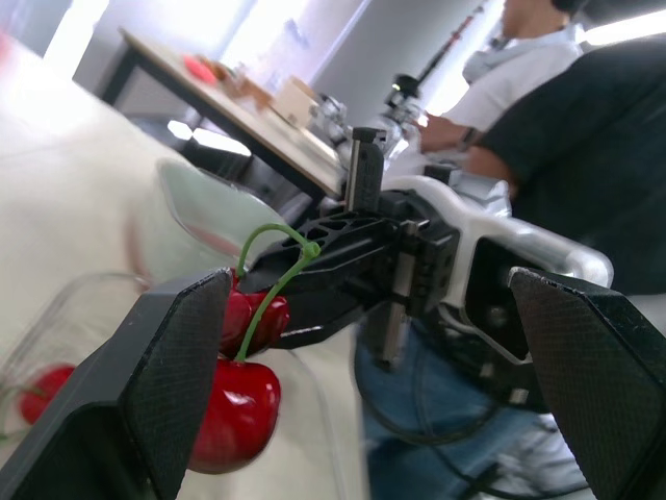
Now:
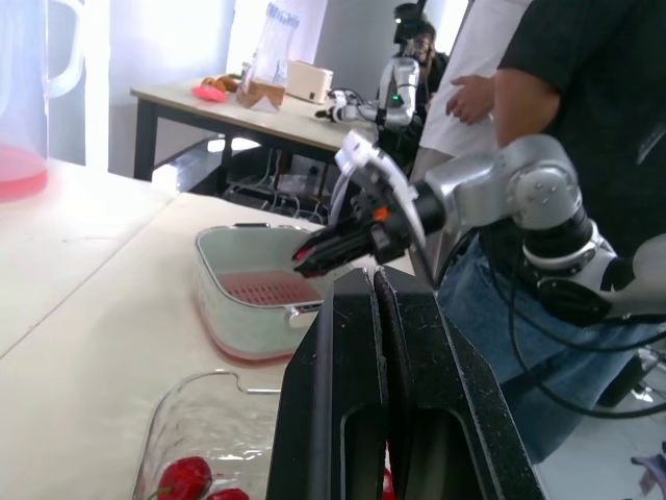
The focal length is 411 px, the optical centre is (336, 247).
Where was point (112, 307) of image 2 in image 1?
[30, 197]
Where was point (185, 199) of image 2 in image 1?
[146, 140]
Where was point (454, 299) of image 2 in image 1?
hidden
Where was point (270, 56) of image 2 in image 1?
[270, 63]
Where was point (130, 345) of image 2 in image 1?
[37, 240]
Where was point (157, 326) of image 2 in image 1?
[76, 235]
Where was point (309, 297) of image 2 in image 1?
hidden
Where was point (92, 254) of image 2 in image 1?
[24, 139]
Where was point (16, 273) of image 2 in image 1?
out of view
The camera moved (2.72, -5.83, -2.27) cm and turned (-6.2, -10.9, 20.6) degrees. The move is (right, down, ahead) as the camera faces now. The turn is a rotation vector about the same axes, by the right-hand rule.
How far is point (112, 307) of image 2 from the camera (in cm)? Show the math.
Same point in image 1: (30, 197)
Lens distortion: small
Corrected for the turn = (30, 197) rotated by (6.2, 10.9, -20.6) degrees = (130, 247)
Shift in y = 247 − 307 = -60 px
Pixels from centre = 247 − 247 = 0 px
Depth = (focal length × move down − pixels from centre × move ahead) / shift = (411 × (-5.83) − 0 × (-2.27)) / (-60) = (-2396.13 − 0) / (-60) = -2396.13 / (-60) = 39.9 cm
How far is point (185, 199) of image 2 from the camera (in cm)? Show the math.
Same point in image 1: (146, 140)
Lens distortion: small
Corrected for the turn = (146, 140) rotated by (6.2, 10.9, -20.6) degrees = (198, 159)
Shift in y = 159 − 199 = -40 px
Pixels from centre = 159 − 247 = -88 px
Depth = (focal length × move down − pixels from centre × move ahead) / shift = (411 × (-5.83) − (-88) × (-2.27)) / (-40) = (-2396.13 − 199.76) / (-40) = -2595.89 / (-40) = 64.9 cm
